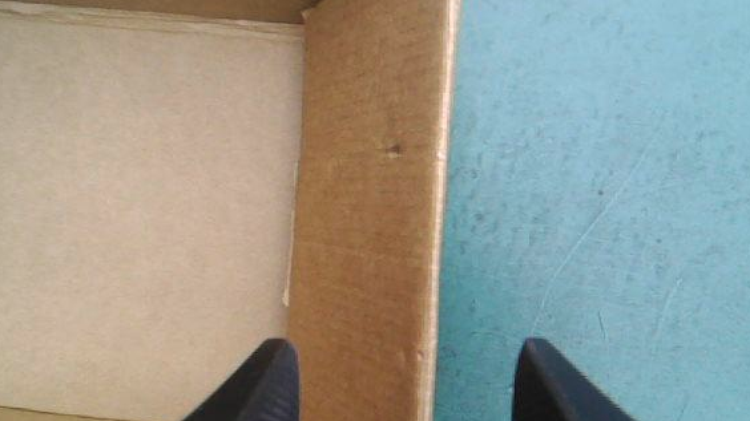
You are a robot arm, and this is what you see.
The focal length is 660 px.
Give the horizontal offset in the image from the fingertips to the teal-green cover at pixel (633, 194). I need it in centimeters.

right 9.9

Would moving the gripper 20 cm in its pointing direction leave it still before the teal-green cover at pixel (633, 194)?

no

